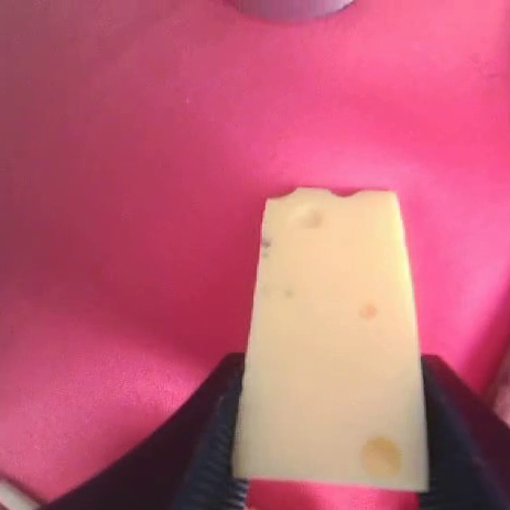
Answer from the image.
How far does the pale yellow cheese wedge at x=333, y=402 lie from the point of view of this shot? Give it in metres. 0.101 m
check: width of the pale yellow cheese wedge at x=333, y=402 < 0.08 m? yes
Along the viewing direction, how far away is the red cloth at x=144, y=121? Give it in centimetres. 14.4 cm
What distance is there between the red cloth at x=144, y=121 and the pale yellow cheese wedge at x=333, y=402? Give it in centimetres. 9.0 cm
